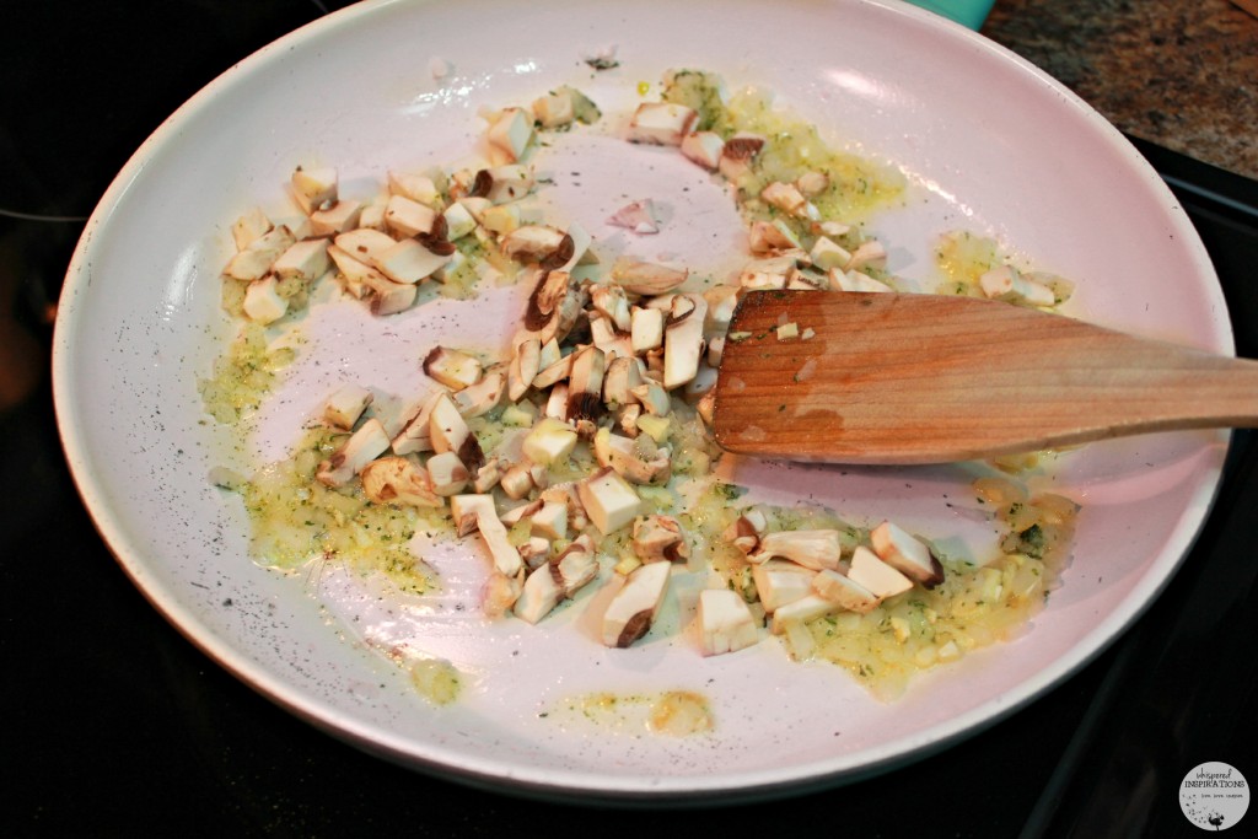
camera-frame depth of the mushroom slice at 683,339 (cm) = 40.9
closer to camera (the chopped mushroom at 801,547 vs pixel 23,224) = chopped mushroom at 801,547
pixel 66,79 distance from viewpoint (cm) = 48.8
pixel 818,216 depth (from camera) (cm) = 45.5
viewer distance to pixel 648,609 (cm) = 36.6
